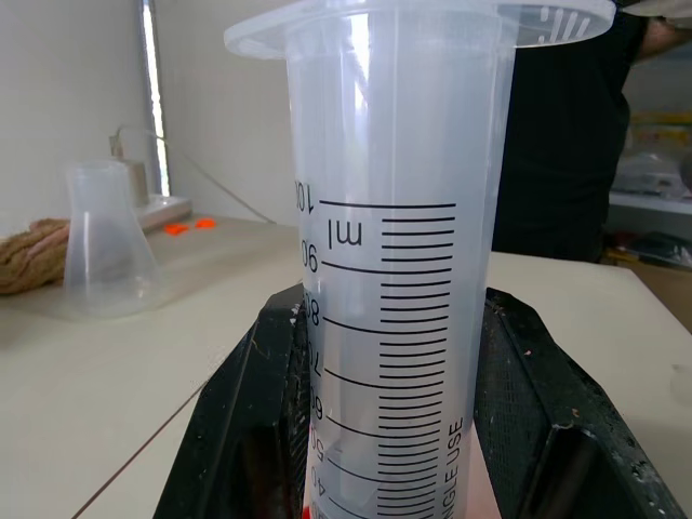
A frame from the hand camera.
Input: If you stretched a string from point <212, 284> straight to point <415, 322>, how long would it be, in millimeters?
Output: 424
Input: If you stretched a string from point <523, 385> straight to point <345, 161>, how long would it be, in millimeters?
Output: 44
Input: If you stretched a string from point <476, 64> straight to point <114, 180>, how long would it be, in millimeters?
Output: 394
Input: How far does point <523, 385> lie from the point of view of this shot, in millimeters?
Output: 63
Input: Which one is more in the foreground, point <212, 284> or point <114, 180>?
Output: point <114, 180>
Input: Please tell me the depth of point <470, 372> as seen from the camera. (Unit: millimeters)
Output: 81
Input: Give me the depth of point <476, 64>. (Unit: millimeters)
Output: 65
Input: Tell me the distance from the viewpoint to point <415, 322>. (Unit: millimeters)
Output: 71
